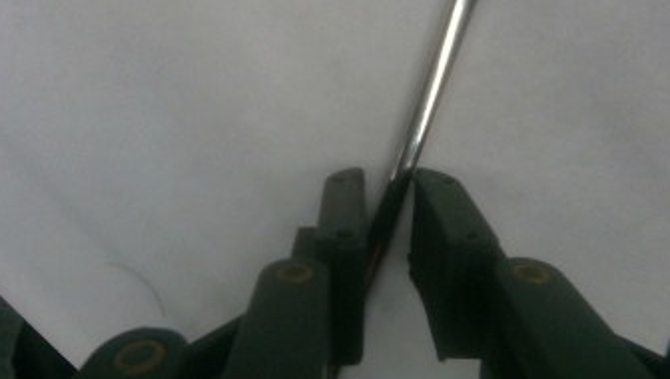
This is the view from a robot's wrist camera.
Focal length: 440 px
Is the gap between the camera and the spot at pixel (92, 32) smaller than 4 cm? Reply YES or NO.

NO

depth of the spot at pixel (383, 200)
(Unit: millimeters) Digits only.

108

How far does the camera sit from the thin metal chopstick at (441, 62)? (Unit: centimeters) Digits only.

10.3

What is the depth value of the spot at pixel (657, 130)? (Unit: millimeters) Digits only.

103

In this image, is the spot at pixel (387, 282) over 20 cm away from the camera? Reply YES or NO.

NO

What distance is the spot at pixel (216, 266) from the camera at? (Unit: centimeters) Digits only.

11.5

